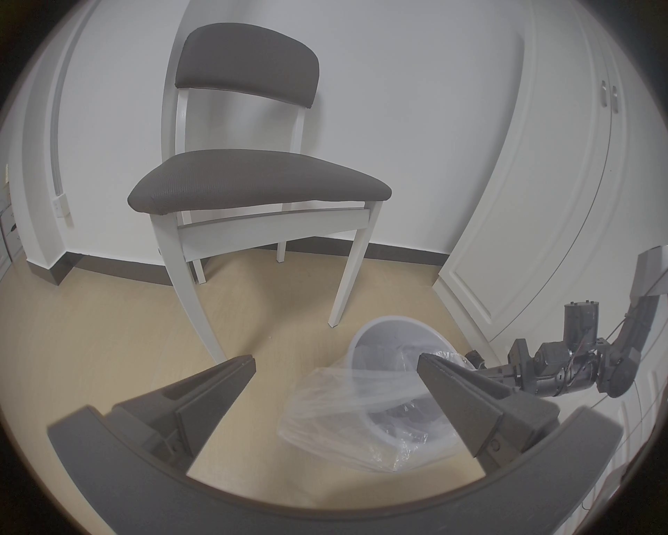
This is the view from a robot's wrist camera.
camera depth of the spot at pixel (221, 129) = 475 millimetres
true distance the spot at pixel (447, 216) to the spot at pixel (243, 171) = 993 millimetres
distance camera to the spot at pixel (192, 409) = 41 millimetres
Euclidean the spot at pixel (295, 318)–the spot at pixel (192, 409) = 530 millimetres
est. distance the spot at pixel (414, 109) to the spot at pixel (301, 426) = 1063 millimetres
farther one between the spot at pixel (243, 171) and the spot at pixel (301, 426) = the spot at pixel (301, 426)
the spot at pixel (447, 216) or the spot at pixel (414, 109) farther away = the spot at pixel (447, 216)
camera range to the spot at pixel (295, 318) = 554 millimetres
